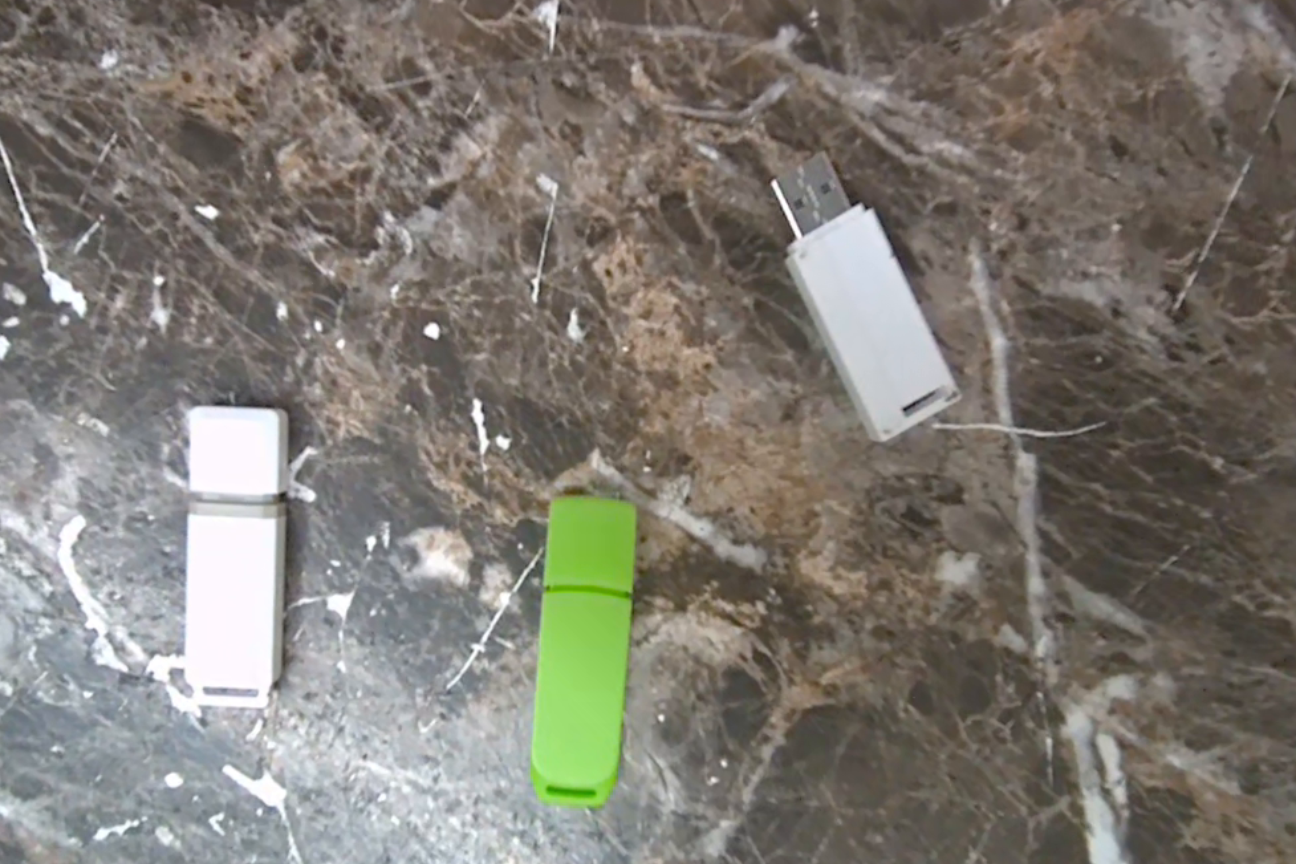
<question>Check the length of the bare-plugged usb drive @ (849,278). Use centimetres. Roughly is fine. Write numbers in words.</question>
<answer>Five centimetres</answer>
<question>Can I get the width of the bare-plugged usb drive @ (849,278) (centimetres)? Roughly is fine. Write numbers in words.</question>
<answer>Two centimetres</answer>
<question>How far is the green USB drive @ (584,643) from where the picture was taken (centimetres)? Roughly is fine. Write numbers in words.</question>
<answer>Eighteen centimetres</answer>
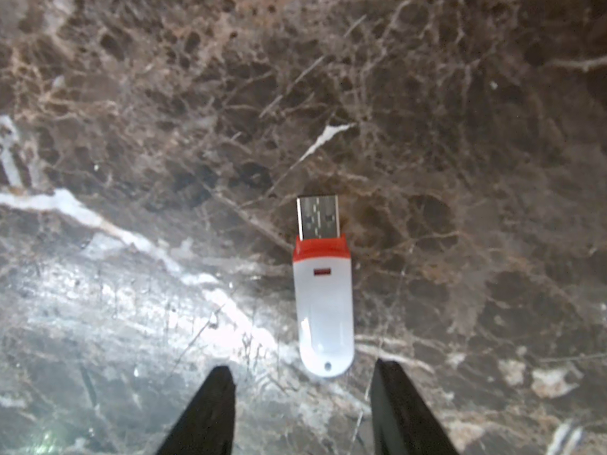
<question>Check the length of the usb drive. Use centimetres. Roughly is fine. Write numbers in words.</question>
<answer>Five centimetres</answer>
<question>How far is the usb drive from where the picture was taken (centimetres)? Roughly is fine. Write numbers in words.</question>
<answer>Eleven centimetres</answer>
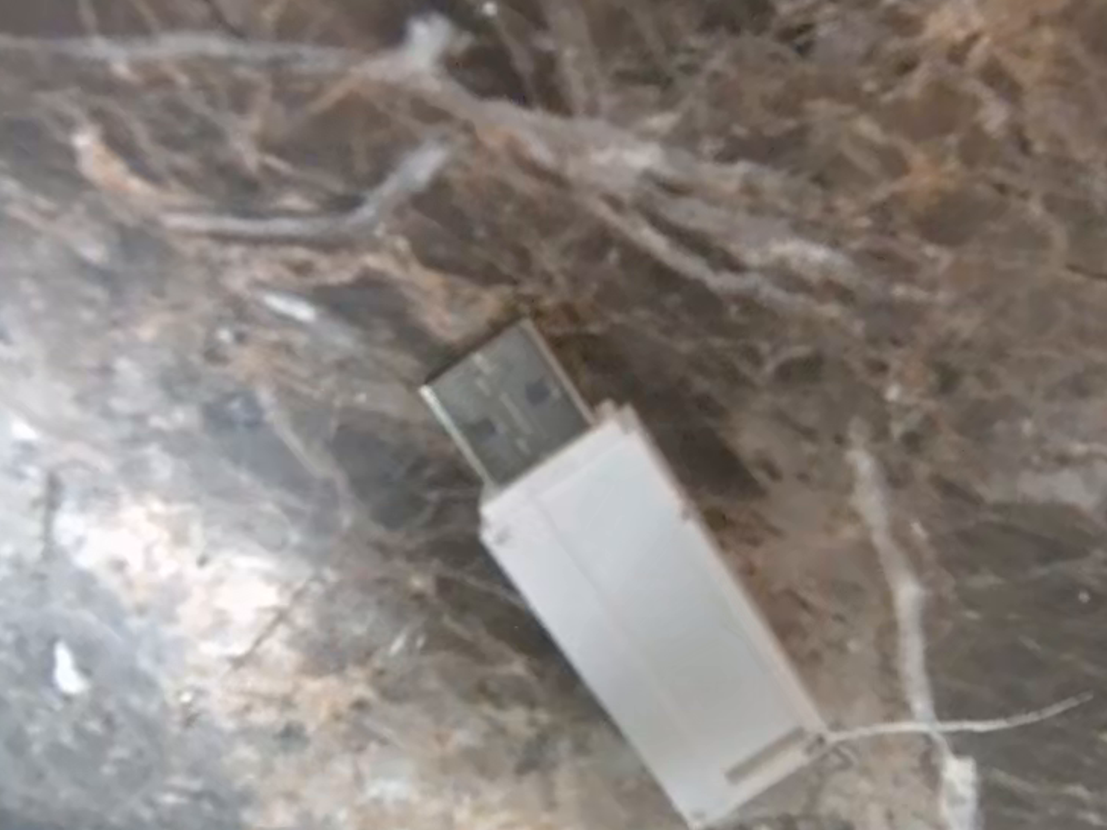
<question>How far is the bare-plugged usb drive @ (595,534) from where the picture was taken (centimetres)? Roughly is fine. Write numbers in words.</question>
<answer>Ten centimetres</answer>
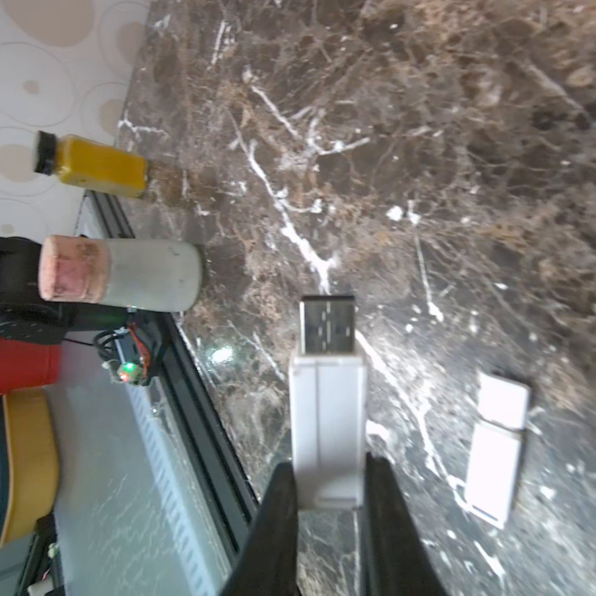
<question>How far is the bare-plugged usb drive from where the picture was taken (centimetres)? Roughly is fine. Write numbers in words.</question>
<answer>Eight centimetres</answer>
